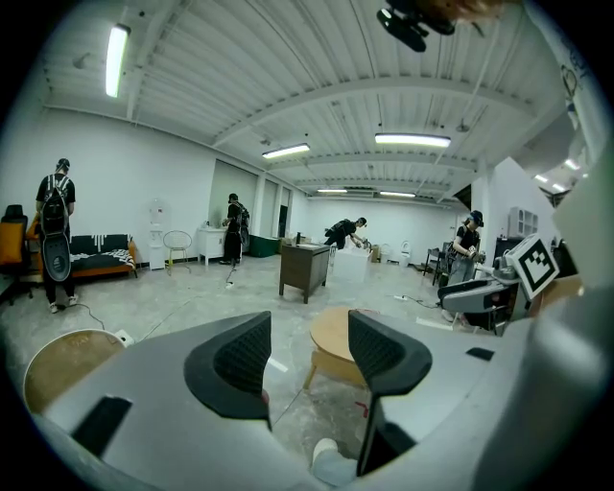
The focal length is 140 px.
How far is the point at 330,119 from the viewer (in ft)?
6.452

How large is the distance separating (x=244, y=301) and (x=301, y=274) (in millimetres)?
834

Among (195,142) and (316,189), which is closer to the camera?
(195,142)

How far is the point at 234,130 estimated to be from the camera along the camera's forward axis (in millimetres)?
2135

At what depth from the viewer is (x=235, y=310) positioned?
1473mm

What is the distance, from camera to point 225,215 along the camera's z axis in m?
3.583

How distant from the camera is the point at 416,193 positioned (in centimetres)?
417.7

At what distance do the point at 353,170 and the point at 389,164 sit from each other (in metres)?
1.087

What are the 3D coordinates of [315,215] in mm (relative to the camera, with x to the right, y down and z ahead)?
(177, -1246, 6383)

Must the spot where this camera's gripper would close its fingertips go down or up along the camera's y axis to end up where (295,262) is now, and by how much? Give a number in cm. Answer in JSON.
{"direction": "down", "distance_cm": 20.2}

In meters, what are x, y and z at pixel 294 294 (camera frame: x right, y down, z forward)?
(-0.260, 0.788, 2.106)

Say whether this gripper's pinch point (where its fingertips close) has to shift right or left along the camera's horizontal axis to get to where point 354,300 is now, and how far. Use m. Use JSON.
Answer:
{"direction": "right", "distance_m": 0.652}

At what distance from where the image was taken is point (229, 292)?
183.4 cm

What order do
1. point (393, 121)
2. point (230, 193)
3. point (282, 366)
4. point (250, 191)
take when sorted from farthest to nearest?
point (250, 191) > point (230, 193) > point (393, 121) > point (282, 366)

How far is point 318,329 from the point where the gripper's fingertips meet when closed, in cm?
78.5

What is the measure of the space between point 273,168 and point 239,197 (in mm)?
1366

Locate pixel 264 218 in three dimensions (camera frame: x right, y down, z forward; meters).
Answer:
(-1.640, -0.872, 4.875)

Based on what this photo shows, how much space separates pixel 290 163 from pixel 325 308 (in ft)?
12.514

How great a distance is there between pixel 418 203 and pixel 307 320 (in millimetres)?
5638

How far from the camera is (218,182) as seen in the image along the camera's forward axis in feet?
10.545

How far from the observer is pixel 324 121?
2.032 meters

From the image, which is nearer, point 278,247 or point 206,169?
point 206,169

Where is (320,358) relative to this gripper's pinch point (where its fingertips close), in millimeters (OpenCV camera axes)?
(40, 523, 498)

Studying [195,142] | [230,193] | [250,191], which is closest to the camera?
[195,142]

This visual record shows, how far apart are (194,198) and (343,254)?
360.8 cm

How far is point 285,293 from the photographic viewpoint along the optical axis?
2.094 meters
